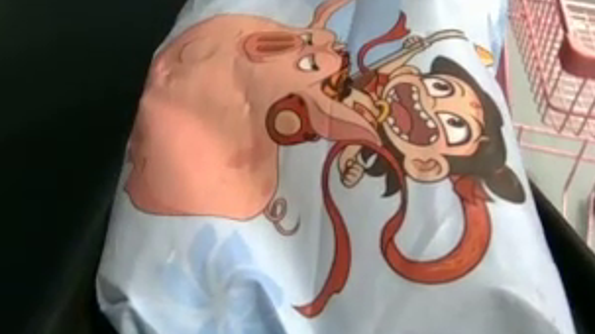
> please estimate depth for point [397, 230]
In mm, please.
~93 mm
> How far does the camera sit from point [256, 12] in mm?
~117 mm
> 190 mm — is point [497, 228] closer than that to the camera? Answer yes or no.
yes
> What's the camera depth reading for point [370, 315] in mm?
~87 mm
